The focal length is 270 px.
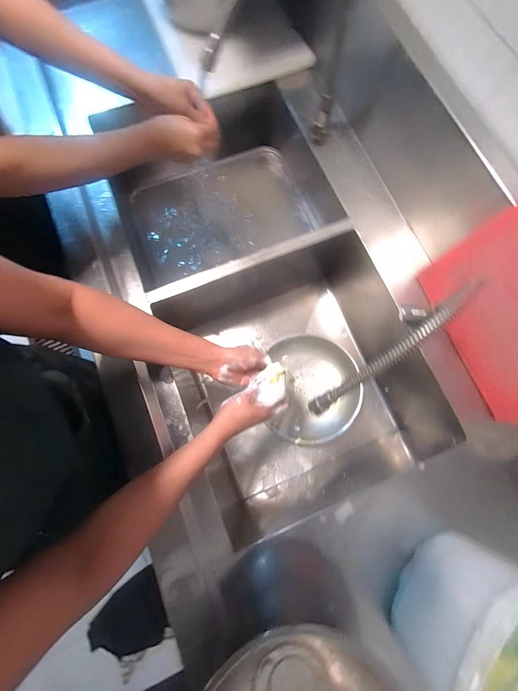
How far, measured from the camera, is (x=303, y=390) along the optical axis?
2.305 feet

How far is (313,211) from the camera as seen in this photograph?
71.2 cm

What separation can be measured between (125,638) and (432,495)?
4.348 ft

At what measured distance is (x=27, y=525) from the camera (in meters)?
0.247

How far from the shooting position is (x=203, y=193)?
2.356ft

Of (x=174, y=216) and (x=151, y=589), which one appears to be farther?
(x=151, y=589)

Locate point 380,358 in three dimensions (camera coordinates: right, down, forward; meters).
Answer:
(0.123, 0.014, 0.269)

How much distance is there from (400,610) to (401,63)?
85.8 centimetres

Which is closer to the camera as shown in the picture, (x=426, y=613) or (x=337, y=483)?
(x=426, y=613)

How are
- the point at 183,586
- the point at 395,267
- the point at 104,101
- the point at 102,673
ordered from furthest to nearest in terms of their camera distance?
the point at 102,673
the point at 104,101
the point at 395,267
the point at 183,586

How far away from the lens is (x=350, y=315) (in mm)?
769

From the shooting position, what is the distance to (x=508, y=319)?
0.416 m

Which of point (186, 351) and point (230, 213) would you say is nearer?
point (186, 351)

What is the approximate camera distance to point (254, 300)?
73.4 cm

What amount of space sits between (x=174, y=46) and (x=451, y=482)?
1147 millimetres

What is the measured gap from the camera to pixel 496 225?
379mm

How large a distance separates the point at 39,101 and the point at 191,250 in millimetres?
465

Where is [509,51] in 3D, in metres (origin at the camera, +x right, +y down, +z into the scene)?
(0.331, -0.388, 0.351)

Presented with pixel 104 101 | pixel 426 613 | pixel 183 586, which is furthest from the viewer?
pixel 104 101

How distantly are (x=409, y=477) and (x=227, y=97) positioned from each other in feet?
3.087

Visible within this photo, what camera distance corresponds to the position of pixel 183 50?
649mm

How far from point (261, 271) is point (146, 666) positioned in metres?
1.496

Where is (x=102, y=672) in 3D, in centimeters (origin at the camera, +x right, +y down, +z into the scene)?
(-58.4, 122.1, 99.3)
